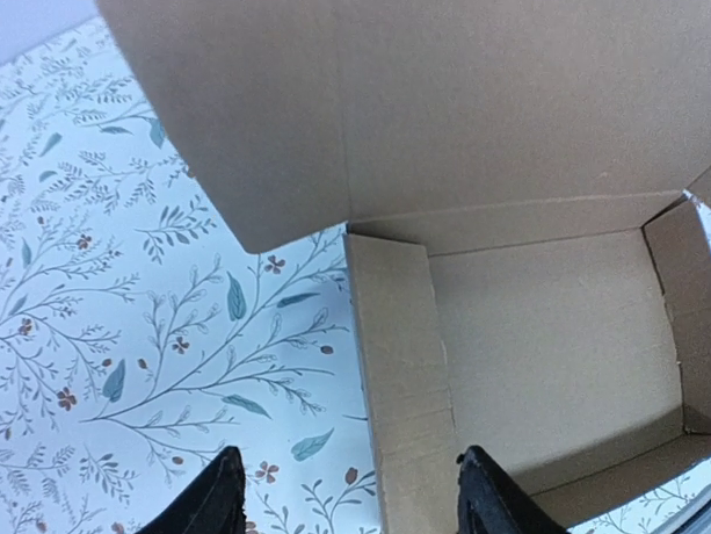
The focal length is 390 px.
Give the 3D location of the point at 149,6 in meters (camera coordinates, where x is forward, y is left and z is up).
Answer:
(0.069, 0.047, 0.060)

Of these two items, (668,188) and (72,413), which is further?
(72,413)

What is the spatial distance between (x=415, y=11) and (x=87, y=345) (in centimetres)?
29.8

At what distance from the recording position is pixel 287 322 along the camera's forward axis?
0.853ft

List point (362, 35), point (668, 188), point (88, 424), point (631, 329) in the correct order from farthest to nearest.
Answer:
point (631, 329) → point (88, 424) → point (668, 188) → point (362, 35)

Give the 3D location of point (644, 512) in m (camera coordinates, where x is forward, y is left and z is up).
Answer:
(0.217, -0.233, -0.198)

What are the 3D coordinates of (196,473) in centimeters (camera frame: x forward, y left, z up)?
(22.6, 10.6, -13.8)

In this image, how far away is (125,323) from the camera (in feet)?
0.834

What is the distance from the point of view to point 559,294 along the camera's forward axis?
26.5 cm

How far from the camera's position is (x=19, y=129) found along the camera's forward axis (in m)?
0.309

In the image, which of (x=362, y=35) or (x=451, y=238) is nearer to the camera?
(x=362, y=35)

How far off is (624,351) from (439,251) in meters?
0.171

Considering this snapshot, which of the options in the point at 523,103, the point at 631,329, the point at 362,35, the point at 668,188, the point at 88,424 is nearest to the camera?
the point at 362,35

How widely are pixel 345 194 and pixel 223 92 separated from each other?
8.1 centimetres

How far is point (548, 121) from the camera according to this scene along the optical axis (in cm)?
13.9

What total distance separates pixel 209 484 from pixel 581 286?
0.282 metres

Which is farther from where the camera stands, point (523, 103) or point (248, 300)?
point (248, 300)

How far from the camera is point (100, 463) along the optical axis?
0.725ft

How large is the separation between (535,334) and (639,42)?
0.679 ft

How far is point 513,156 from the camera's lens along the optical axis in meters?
0.161

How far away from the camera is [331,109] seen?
4.74 inches

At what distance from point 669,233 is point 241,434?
347mm

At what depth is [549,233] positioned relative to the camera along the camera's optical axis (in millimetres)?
261
